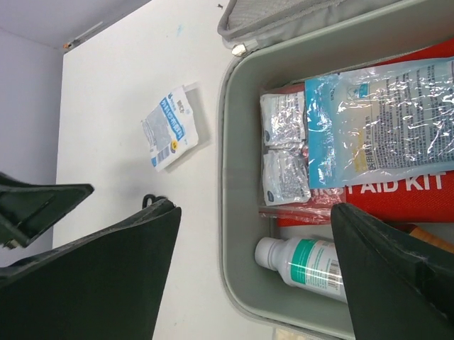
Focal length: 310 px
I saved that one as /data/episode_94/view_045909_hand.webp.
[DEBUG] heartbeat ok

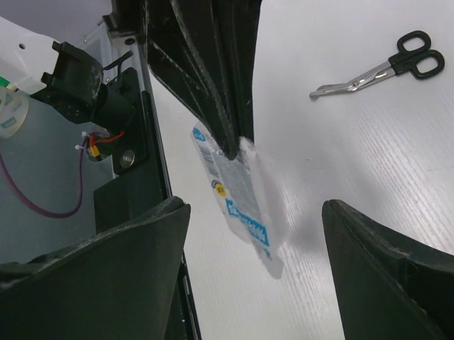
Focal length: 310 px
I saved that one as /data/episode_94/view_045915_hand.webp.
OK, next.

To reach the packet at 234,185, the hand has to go left.
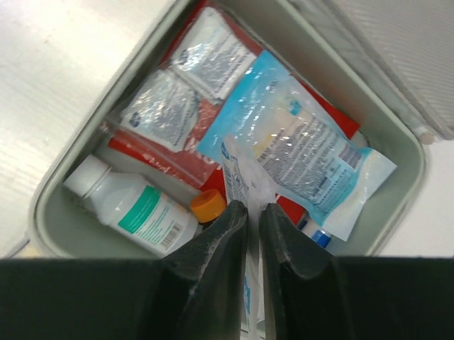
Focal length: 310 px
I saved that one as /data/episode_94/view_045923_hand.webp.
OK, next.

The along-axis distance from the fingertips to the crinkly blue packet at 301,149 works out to 0.102m.
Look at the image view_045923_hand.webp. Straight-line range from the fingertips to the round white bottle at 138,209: 0.116m.
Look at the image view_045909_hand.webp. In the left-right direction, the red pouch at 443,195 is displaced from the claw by 0.133m right.
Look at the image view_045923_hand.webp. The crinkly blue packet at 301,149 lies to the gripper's right.
